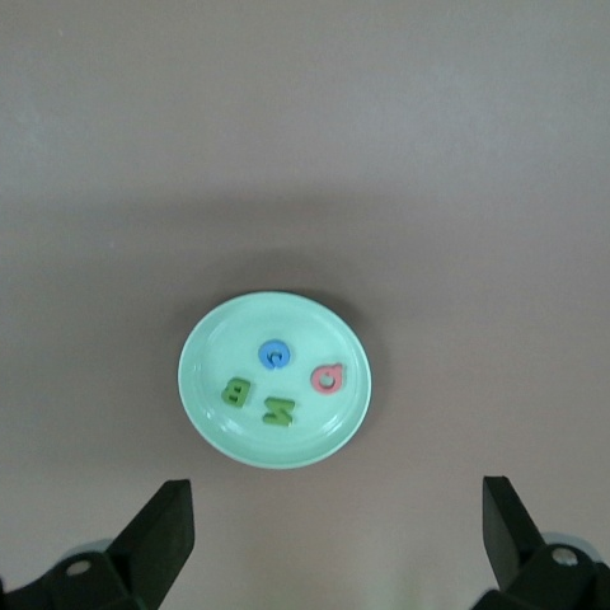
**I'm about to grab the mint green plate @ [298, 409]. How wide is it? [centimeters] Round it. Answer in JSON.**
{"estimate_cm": 20}

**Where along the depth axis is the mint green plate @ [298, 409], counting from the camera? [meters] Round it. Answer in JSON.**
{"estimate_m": 0.54}

